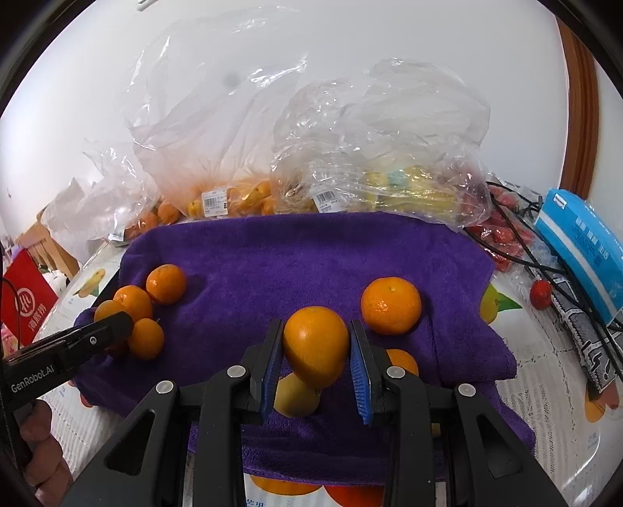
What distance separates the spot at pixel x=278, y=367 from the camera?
The camera is 9.3cm from the spot at pixel x=278, y=367.
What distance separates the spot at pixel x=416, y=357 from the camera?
The camera is 13.5cm from the spot at pixel x=416, y=357.
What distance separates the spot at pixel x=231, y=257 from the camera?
The camera is 24.5cm from the spot at pixel x=231, y=257.
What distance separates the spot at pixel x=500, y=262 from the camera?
The camera is 18.5cm from the spot at pixel x=500, y=262.
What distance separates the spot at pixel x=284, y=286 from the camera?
The camera is 20.6cm from the spot at pixel x=284, y=286.
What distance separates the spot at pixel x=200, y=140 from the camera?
The camera is 21.0cm from the spot at pixel x=200, y=140.
